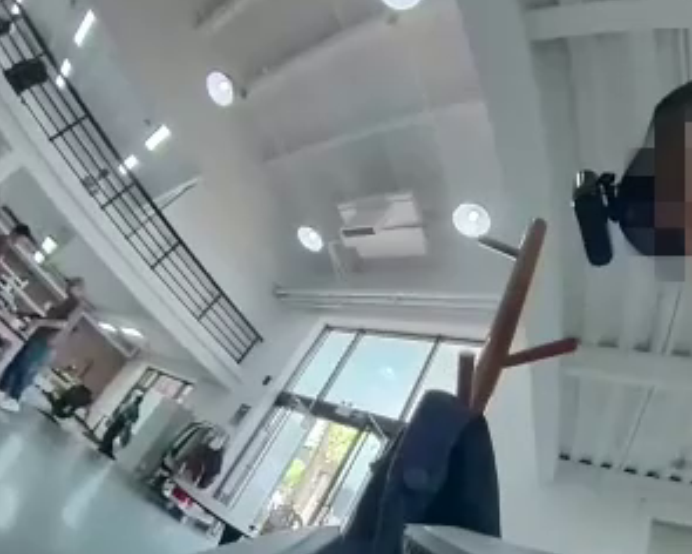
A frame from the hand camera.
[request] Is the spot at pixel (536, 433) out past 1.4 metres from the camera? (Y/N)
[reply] Y.
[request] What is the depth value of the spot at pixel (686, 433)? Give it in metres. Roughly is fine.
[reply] 1.84
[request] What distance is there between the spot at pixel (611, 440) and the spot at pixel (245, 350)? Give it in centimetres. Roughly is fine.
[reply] 655
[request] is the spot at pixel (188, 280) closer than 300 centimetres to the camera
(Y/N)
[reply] N.
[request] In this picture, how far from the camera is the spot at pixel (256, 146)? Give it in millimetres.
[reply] 7481
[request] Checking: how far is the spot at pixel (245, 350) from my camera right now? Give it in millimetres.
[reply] 7174
